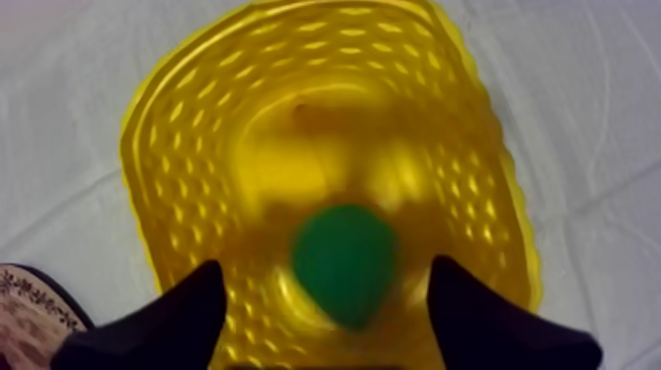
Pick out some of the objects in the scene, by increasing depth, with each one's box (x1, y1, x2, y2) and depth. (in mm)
1. green ball: [292, 205, 396, 331], 261 mm
2. yellow plastic basket: [120, 0, 541, 369], 273 mm

